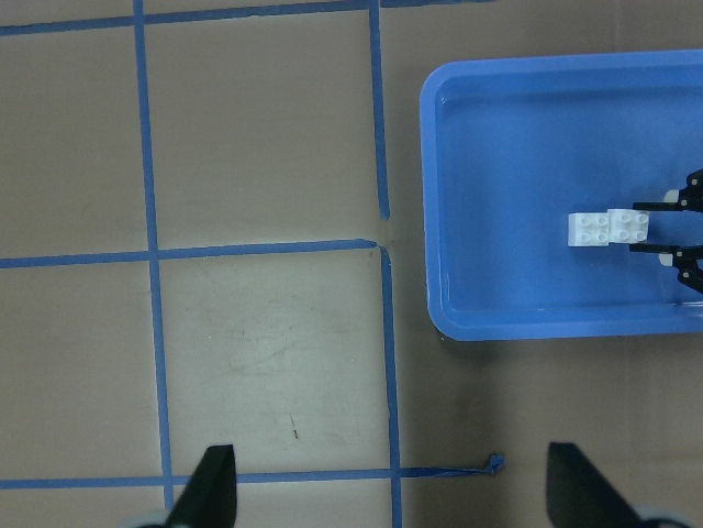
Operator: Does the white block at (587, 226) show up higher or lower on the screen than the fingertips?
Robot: In the 2D image, the white block at (587, 226) appears higher than the fingertips.
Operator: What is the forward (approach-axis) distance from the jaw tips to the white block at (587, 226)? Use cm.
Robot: That'd be 34.4 centimetres.
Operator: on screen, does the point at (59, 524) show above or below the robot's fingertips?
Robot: The point at (59, 524) appears below the robot's fingertips in the photo.
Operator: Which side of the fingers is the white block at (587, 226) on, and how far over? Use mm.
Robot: Around 210 millimetres right.
